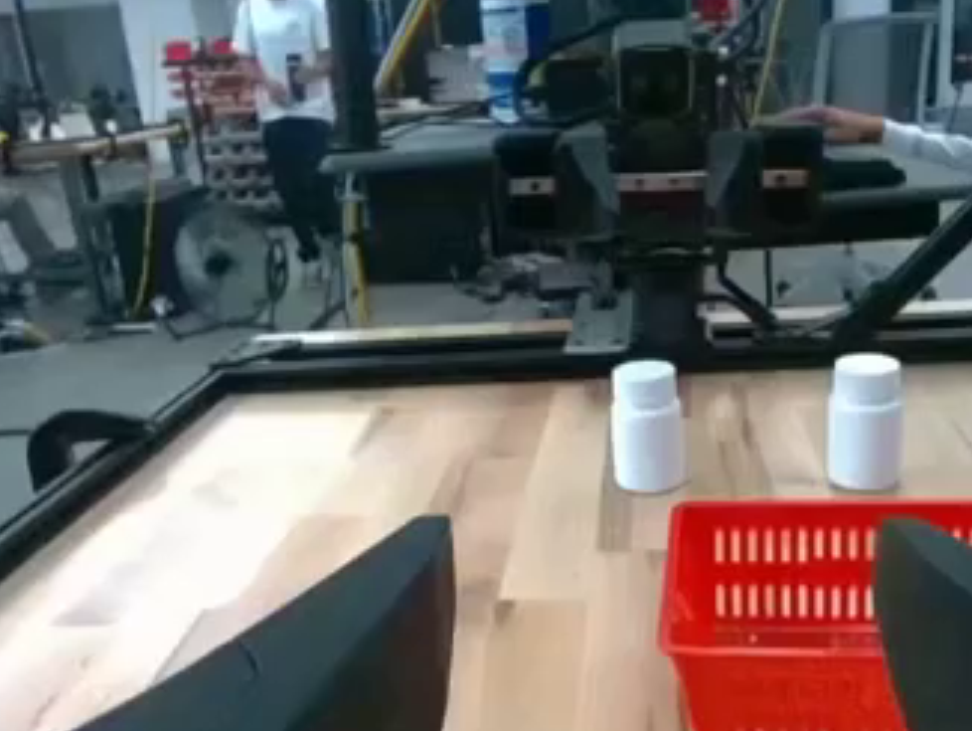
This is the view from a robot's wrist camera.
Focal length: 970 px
the red basket @ (x=767, y=616) vertical misalignment, end effector frame (meters)	down by 0.204
depth reading for the red basket @ (x=767, y=616) (meters)	0.465
lateral correction for the red basket @ (x=767, y=616)	right
